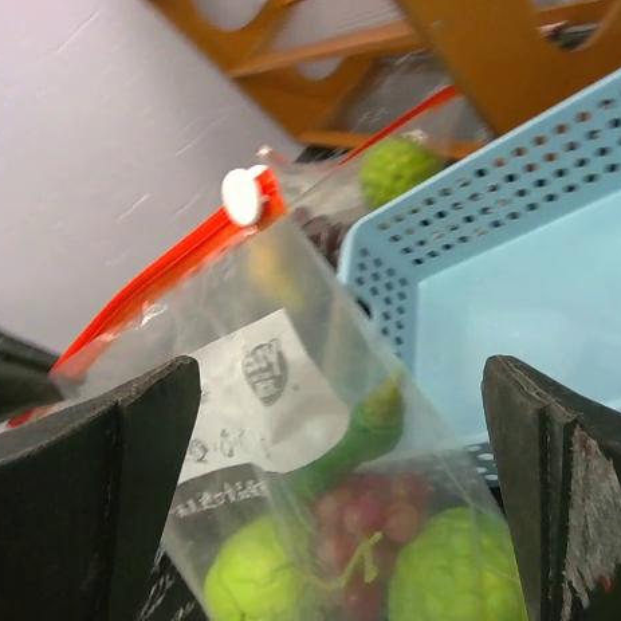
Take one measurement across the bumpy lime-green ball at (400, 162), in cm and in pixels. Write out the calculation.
Physical size ≈ 6.7 cm
Endpoints: (361, 186), (424, 148)
Size in the image = √((424 - 361)² + (186 - 148)²) = 74 px
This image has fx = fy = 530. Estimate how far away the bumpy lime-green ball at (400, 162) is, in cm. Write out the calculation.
Depth = focal length · physical size / size in the image = 530 · 6.7 / 74 = 48.0 cm
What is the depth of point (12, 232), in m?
0.728
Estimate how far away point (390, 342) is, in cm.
40.4
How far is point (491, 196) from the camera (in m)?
0.387
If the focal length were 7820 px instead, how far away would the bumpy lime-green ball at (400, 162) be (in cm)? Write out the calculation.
Depth = focal length · physical size / size in the image = 7820 · 6.7 / 74 = 708.0 cm
